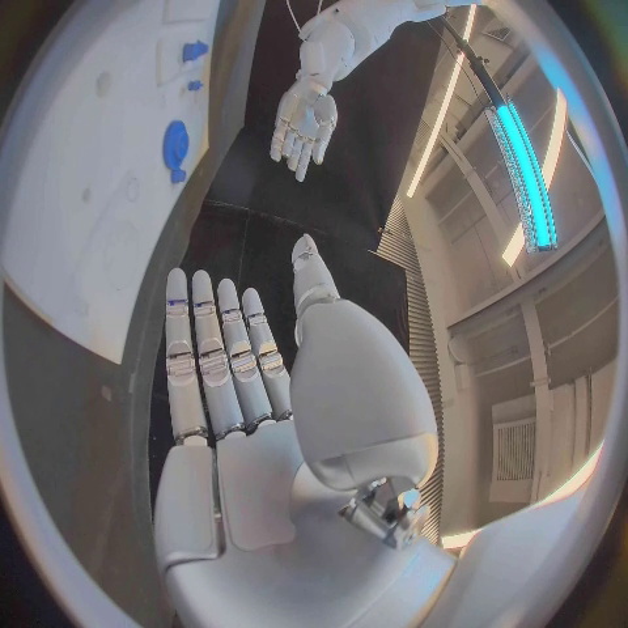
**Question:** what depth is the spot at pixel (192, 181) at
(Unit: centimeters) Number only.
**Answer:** 28.9

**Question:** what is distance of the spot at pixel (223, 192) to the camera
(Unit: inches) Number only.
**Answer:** 32.4

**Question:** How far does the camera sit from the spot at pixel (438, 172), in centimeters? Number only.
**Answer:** 182.7

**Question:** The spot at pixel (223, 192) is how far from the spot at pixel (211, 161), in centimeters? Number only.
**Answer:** 54.5

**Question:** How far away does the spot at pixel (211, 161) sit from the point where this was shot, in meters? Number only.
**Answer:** 0.363

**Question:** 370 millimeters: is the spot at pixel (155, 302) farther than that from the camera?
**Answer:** Nope.

